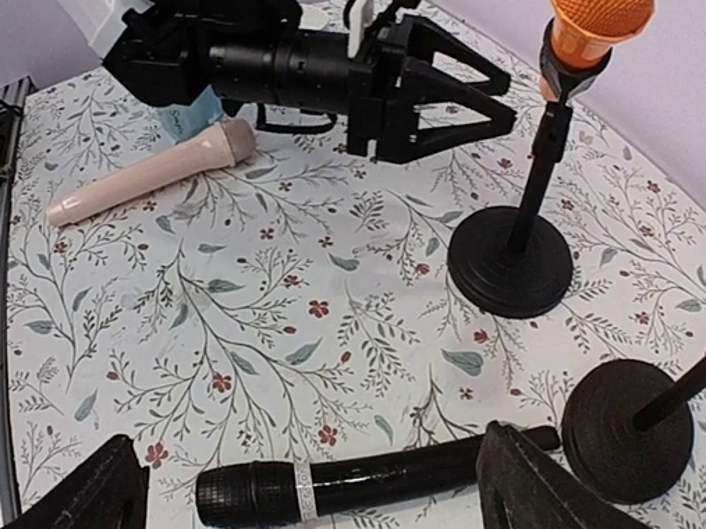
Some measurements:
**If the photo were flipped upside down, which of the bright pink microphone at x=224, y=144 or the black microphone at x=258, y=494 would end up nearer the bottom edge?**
the bright pink microphone

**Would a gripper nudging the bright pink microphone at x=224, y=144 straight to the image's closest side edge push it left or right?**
left

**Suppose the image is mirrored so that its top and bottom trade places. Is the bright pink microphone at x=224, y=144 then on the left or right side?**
left

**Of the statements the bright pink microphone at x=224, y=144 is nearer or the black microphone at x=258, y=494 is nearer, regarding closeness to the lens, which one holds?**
the black microphone is nearer

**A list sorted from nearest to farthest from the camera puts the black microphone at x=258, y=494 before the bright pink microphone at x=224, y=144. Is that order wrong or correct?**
correct

